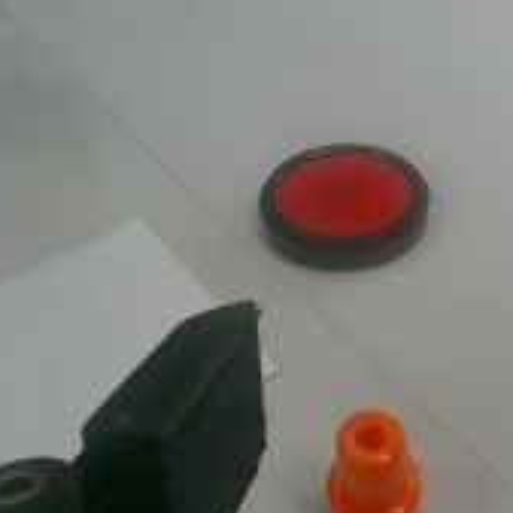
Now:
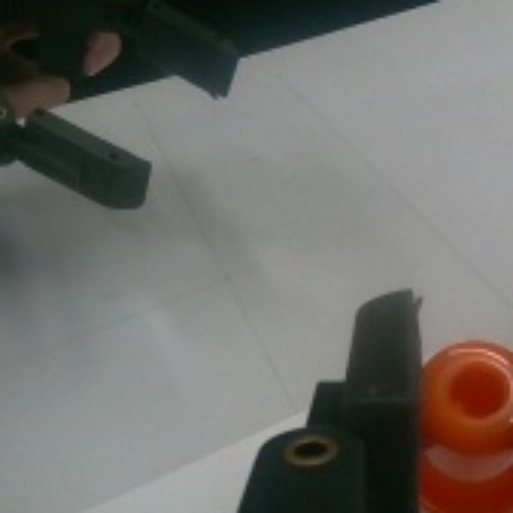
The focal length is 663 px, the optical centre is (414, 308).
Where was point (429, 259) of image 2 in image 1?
[119, 156]
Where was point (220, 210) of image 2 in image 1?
out of view
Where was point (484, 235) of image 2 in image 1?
[174, 133]
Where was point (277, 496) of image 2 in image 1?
on the gripper
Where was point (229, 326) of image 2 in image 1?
out of view
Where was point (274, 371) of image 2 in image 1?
out of view
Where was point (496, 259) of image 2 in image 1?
[182, 153]
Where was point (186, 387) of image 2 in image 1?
out of view
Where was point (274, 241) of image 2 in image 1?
out of view
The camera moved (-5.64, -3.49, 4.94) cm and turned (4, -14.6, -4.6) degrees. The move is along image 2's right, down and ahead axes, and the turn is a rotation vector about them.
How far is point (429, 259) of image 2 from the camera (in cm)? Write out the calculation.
Same point in image 1: (119, 156)
Lens distortion: small
Corrected for the turn = (119, 156) rotated by (-4, 14.6, 4.6) degrees = (317, 199)
Shift in x = 317 - 429 = -112 px
Pixels from centre = 317 - 414 = -97 px
Depth = (focal length * move right - pixels from centre * move ahead) / shift = (663 * (-5.64) - (-97) * 4.94) / (-112) = (-3739.32 - (-479.18)) / (-112) = -3260.14 / (-112) = 29.1 cm
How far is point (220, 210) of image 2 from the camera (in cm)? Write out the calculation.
Same point in image 1: out of view, so can't triangulate
Depth: about 33.2 cm
